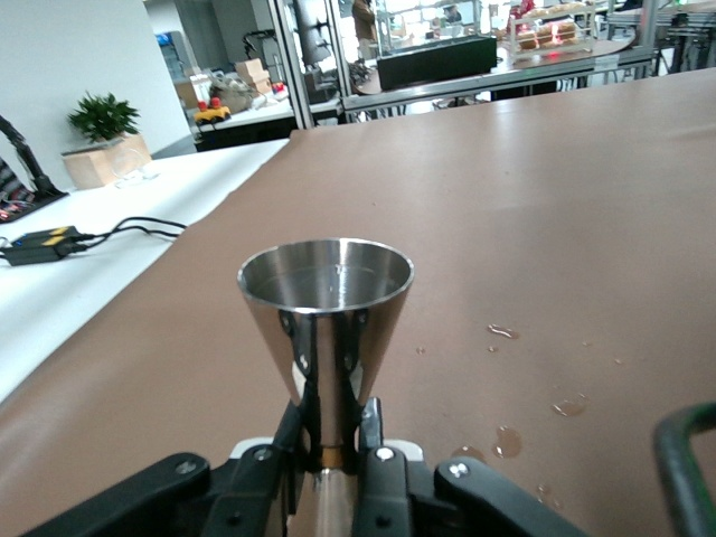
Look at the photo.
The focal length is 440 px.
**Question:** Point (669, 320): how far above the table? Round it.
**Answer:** roughly 0.00 m

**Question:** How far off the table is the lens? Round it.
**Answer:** roughly 0.24 m

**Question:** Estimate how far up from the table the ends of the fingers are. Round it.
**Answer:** roughly 0.11 m

